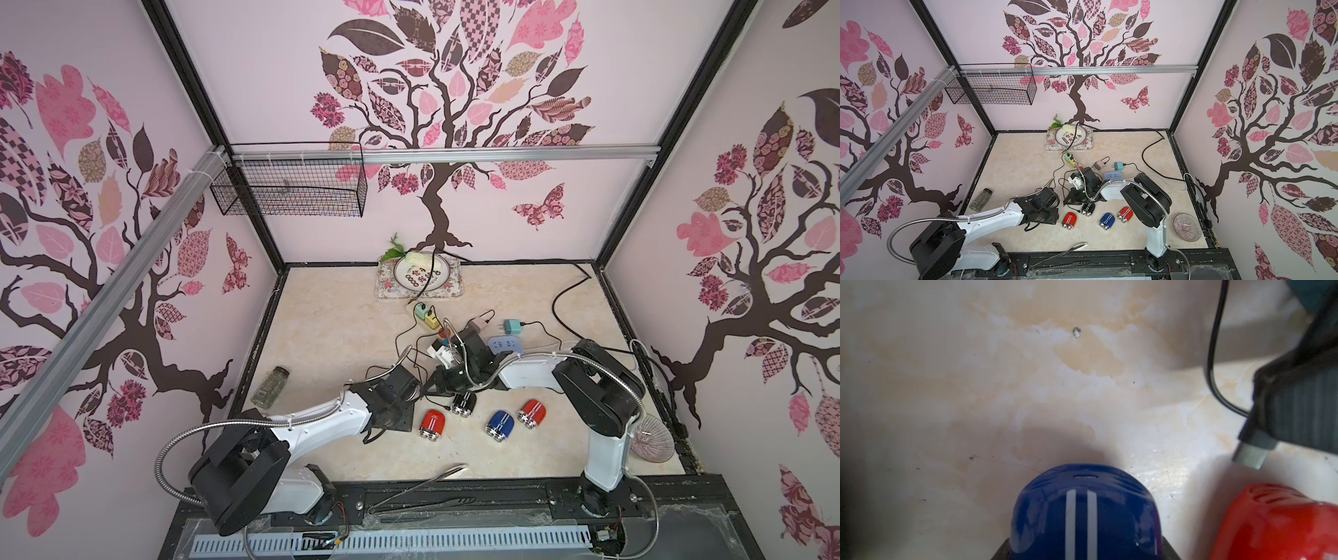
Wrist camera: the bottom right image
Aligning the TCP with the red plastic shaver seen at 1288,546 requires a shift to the right.
